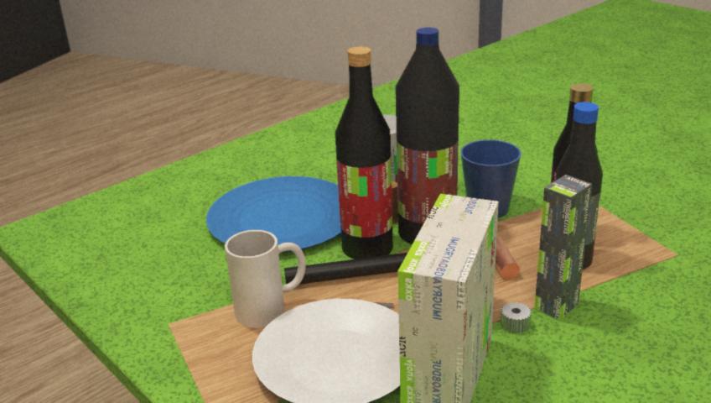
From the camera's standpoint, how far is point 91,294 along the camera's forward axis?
1104mm

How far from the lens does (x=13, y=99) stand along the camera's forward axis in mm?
3893

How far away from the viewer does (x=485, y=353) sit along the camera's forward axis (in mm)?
950

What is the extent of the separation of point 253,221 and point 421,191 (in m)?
0.286

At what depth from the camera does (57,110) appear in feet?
12.282

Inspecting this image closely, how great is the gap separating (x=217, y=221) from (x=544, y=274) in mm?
516

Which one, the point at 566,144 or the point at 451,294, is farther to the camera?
the point at 566,144

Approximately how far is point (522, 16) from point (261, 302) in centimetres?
265.0

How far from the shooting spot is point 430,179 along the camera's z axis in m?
1.116

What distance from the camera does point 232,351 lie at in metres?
0.983

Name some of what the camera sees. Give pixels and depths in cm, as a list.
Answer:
- bottle (425, 133): 108.2 cm
- cup (490, 176): 118.6 cm

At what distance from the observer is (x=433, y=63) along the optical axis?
1.056 m

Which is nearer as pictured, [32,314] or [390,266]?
[390,266]

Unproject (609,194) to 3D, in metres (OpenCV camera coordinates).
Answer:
(0.410, -0.011, 1.286)

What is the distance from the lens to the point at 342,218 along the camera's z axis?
1.136 metres

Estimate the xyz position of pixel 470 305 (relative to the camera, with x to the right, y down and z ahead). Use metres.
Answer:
(0.116, 0.104, 0.803)

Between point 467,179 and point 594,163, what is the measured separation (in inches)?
9.04

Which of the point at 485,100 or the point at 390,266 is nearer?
the point at 390,266
